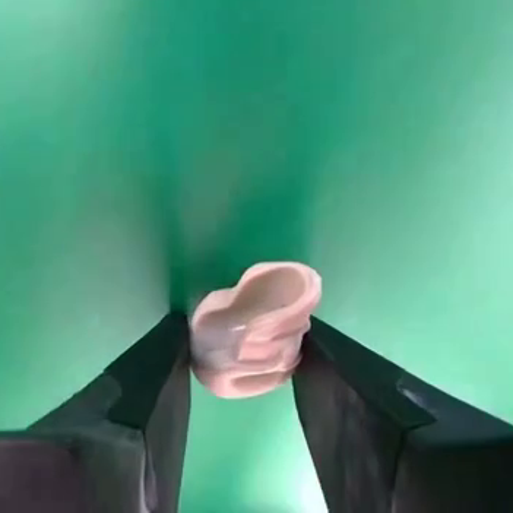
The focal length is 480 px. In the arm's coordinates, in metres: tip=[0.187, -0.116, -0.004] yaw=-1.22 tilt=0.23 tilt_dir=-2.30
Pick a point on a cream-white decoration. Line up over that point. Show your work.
Cream-white decoration: pixel (255, 329)
Going straight down, the gripper lands at: (241, 336)
Error right in the picture ≈ 0.000 m
Error up in the picture ≈ 0.014 m
Picture right, in the arm's axes = (cos(yaw), sin(yaw)) = (cos(-1.22), sin(-1.22)) = (0.344, -0.939)
Picture up, in the arm's axes = (-sin(yaw), cos(yaw)) = (0.939, 0.344)
Move = error right × picture right + error up × picture up = 0.000 × (0.344, -0.939) + 0.014 × (0.939, 0.344) = (0.013, 0.005) m
New position = tip + move = (0.187, -0.116) + (0.013, 0.005) = (0.200, -0.111) m
Length of the move = √(0.013² + 0.005²) = 0.014 m
Lined up before moving (within 0.02 m)? 0.014 < 0.02, so yes
